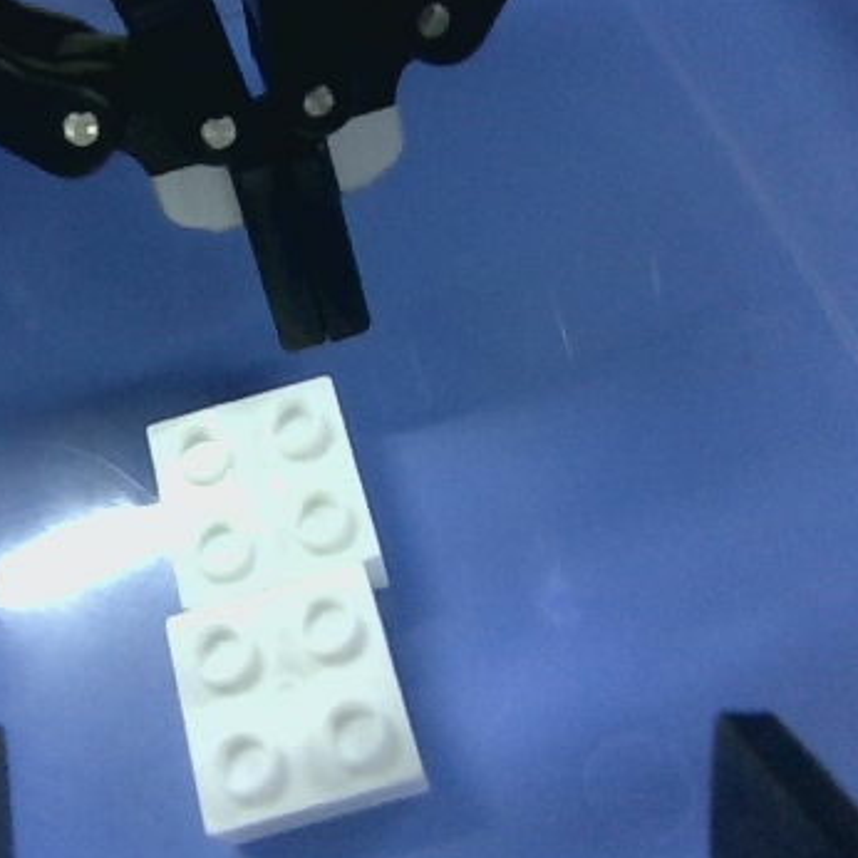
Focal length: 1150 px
How broad is the white block seen at column 293, row 707, in centimeters? A rough figure will do. Answer in JSON. -> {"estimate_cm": 3}
What's the range from the camera to the white block seen at column 293, row 707, in centimeters? A rough figure will do. Answer in JSON. -> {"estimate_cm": 17}
